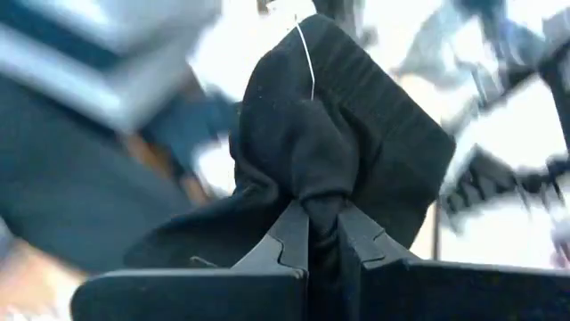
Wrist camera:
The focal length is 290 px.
How far is the black garment near column 334, row 142 to the spot at pixel column 307, row 221? Tell me briefly.
Answer: It's about 3.5 cm.
Assess if the spot at pixel column 332, row 266 is at a larger distance from the camera than the black garment near column 334, row 142. Yes or no?
Answer: no
Where along the depth axis is the spot at pixel column 15, row 271, counting from the camera? Tell me briefly.
Answer: 29.4 cm, roughly.
closer to camera: the spot at pixel column 142, row 217 or the spot at pixel column 307, row 221? Tell me briefly.
Answer: The spot at pixel column 307, row 221 is closer.
i need the depth for the spot at pixel column 278, row 200
Tell me briefly.
Answer: Approximately 11.6 cm.
how far is the spot at pixel column 15, row 271 from the spot at pixel column 347, row 238 in real life
Tell me briefly.
Answer: Somewhere around 38.0 cm.
The spot at pixel column 362, row 242 is how far from the camera? Tell me briefly.
Answer: I'd say 7.0 cm.
what depth is the spot at pixel column 347, row 238 at
Tell me briefly.
Answer: Somewhere near 7.3 cm.
